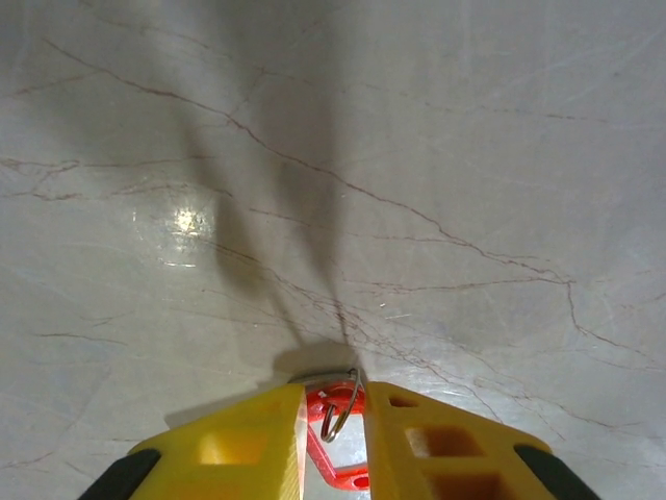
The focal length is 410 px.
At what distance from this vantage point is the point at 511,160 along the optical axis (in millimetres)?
74

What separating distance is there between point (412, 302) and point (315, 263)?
2.4 cm

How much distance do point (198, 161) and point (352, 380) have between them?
0.06 m

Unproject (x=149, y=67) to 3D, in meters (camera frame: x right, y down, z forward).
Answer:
(-0.027, -0.028, 0.062)

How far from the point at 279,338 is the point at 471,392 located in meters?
0.05

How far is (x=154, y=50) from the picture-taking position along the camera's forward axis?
0.200 feet

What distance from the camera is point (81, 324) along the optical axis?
8.9cm

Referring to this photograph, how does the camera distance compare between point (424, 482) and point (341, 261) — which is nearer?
point (424, 482)

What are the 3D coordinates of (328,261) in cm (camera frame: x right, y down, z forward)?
(0.0, 0.2, 8.3)

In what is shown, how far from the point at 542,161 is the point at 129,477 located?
85 mm

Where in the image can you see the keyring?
(331, 397)

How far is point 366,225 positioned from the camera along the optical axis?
0.08m

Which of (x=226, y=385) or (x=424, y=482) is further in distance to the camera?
(x=226, y=385)

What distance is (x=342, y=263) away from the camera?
84 millimetres

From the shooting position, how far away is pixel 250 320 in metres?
0.09

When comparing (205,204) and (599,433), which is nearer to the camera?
(205,204)

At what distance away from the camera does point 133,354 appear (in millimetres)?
94

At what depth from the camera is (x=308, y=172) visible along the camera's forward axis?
0.07 m
